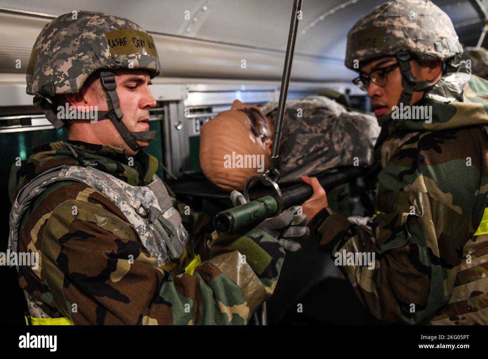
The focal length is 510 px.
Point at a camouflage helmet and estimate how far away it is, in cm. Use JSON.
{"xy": [86, 58], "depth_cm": 97.9}
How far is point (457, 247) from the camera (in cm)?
101.4
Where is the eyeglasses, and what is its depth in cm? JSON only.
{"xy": [375, 77], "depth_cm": 125.0}
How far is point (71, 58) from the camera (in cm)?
97.5
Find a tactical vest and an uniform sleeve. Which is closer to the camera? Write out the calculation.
Tactical vest: at (125, 198), depth ~ 96.1 cm
Uniform sleeve: at (136, 281), depth ~ 85.2 cm
Depths: 85.2 < 96.1
Closer: uniform sleeve
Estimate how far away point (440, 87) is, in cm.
112.4
